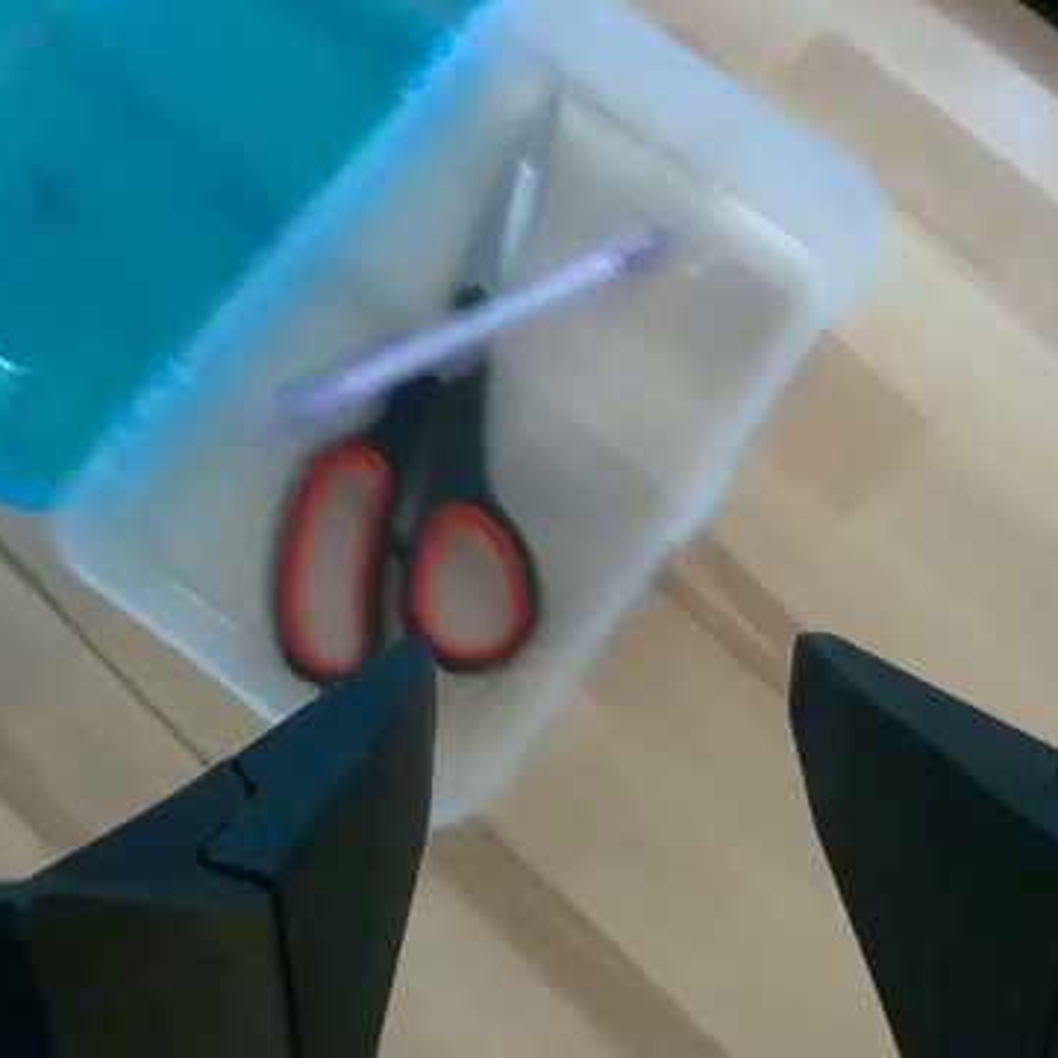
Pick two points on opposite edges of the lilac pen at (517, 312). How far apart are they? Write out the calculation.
Real size ≈ 12.8 cm
Edge pixels: (285, 417), (671, 243)
Size in the image = √((671 − 285)² + (417 − 243)²) = 423 px
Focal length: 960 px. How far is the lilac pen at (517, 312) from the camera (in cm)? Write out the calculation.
Depth = focal length × real size ÷ size in the image = 960 × 12.8 ÷ 423 = 29.0 cm
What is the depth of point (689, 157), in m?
0.30
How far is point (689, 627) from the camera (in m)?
0.27
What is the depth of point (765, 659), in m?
0.27
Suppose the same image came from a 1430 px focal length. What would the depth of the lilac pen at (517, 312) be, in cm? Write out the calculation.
Depth = focal length × real size ÷ size in the image = 1430 × 12.8 ÷ 423 = 43.3 cm
